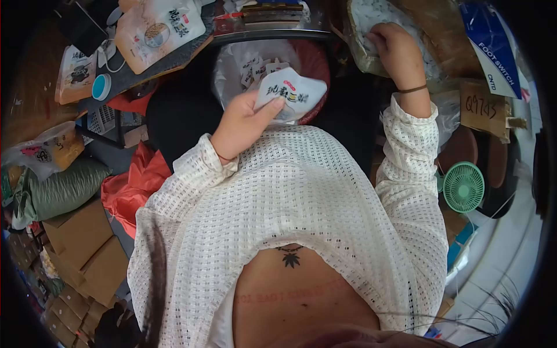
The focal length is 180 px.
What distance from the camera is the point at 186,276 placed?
0.526 feet

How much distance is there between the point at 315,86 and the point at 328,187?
0.150 metres

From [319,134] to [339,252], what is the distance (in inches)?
10.45

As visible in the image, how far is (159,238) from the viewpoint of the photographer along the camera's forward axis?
231 millimetres

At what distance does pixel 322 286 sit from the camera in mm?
174

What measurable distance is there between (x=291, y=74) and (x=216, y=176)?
18.6 centimetres

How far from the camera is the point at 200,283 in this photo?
0.160m

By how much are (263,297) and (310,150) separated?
10.65 inches

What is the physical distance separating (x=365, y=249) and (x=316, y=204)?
0.283 ft

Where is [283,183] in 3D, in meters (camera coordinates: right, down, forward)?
(0.014, 0.013, 0.256)

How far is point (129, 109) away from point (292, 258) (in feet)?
1.972

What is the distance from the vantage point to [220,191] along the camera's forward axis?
253 millimetres

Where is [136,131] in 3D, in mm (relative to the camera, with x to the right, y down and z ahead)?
(-843, -266, 843)

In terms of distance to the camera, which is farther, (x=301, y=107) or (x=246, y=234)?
(x=301, y=107)

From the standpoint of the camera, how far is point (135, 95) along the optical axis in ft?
1.611

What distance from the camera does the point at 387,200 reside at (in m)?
0.295

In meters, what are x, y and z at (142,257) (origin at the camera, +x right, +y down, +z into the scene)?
(-0.197, 0.125, 0.195)

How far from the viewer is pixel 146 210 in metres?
0.277

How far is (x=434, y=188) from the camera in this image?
9.54 inches
